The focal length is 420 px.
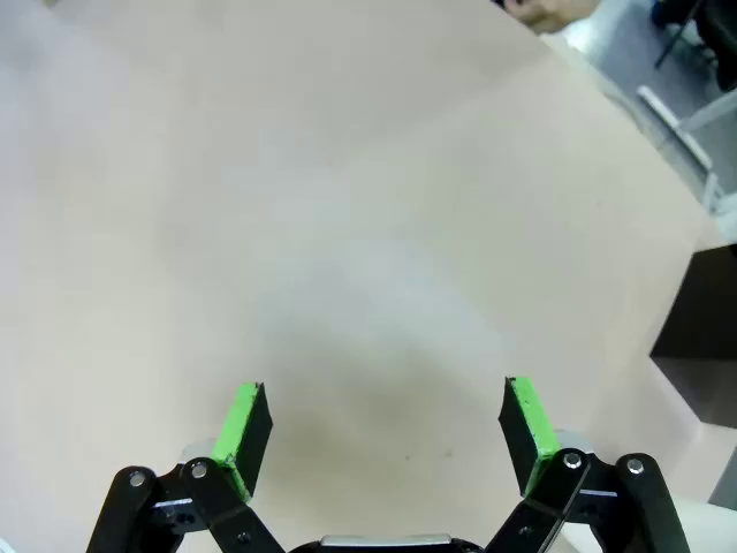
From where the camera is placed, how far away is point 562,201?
0.903 feet

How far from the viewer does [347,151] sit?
0.257 meters

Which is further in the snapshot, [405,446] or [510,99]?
[510,99]

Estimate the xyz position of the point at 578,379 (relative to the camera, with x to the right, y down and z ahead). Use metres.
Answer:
(0.148, 0.066, 0.265)

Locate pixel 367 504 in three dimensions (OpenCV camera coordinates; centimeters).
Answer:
(-0.1, 13.7, 23.9)

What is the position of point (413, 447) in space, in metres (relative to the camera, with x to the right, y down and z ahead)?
(0.028, 0.100, 0.246)

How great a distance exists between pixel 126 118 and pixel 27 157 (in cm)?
9.1

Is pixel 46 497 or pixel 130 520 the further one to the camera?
pixel 46 497

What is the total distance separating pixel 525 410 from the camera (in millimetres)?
120

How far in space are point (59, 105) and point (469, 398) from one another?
1.191 ft

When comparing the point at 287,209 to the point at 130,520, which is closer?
the point at 130,520

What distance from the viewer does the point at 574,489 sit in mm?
86

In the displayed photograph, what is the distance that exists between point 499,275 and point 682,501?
0.871ft

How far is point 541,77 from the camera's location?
28.4cm

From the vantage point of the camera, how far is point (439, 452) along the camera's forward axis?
248 millimetres

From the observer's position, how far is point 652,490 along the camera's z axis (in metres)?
0.077

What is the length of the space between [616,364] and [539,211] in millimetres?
128

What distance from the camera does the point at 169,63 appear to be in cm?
24.7

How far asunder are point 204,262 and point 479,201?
179 millimetres

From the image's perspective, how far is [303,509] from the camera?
233 millimetres

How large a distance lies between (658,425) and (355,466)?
0.248 meters
